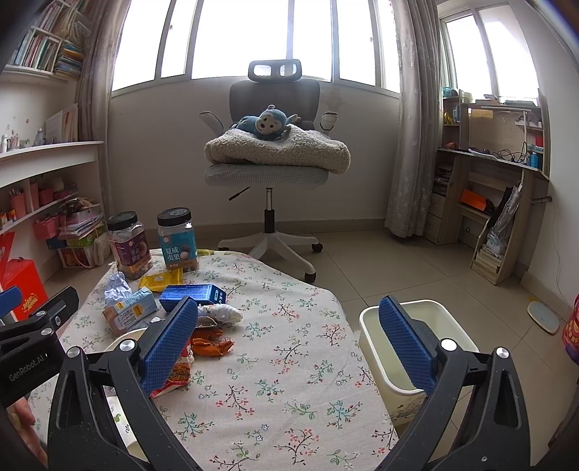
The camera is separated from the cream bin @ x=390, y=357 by 18.9 in.
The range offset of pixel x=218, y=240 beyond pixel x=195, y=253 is 33.7 in.
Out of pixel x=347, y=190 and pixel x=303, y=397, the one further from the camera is pixel x=347, y=190.
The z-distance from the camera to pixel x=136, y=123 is 41.1 in.
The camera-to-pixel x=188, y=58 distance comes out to 38.3 in.
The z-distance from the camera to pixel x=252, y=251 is 40.1 in.
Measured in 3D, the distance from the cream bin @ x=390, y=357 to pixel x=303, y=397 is 13.6 in.
